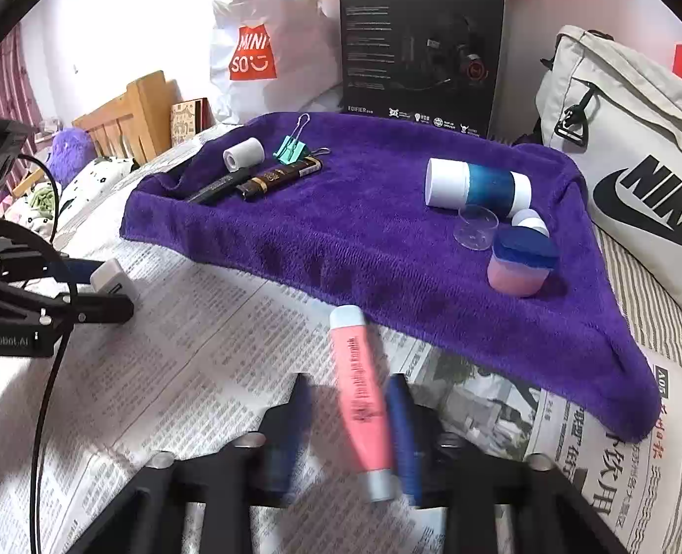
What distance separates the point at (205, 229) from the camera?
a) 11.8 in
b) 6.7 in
b)
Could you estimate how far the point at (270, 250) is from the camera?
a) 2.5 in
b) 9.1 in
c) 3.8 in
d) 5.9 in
d)
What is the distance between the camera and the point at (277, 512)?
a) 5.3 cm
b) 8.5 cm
b)
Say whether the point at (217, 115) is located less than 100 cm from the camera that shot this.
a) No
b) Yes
b)
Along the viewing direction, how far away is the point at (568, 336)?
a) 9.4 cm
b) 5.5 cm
a)
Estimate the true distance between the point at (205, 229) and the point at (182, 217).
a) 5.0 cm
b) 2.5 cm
b)
